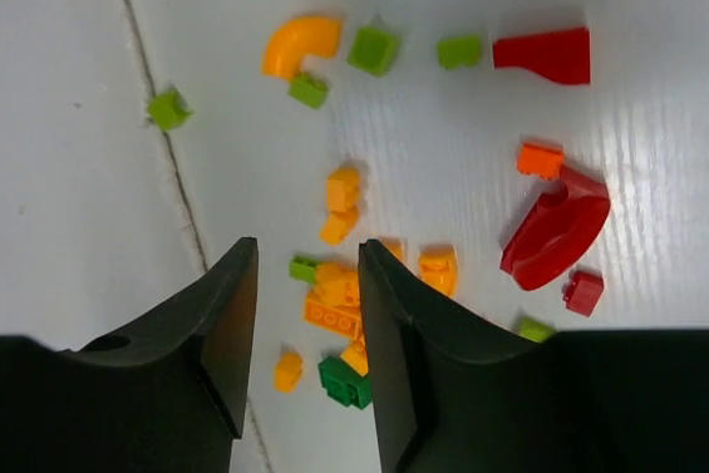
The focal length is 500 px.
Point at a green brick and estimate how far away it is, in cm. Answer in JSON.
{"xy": [375, 47], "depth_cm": 20.5}
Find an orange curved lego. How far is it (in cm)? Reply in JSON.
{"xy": [314, 34], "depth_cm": 21.7}
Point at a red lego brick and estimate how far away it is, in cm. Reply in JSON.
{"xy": [556, 55], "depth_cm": 17.2}
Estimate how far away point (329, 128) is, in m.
0.24
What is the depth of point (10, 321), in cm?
41.5
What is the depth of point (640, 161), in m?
0.18
